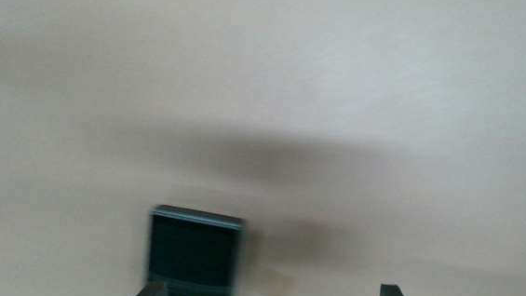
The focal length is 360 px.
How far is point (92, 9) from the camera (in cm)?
27.3
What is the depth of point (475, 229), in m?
0.276
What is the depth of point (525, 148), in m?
0.267
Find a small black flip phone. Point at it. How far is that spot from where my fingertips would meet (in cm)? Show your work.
Where the fingertips would meet: pixel (276, 291), depth ≈ 16.4 cm
Small black flip phone: pixel (195, 262), depth ≈ 27.8 cm
Ahead = object depth - fingertip depth = 27.8 - 16.4 = 11.4 cm
Right of the fingertips ≈ -7.0 cm
Down from the fingertips ≈ 1.9 cm
Distance = sqrt(ahead^2 + right^2 + down^2) = sqrt(11.4^2 + (-7.0)^2 + 1.9^2) = 13.5 cm
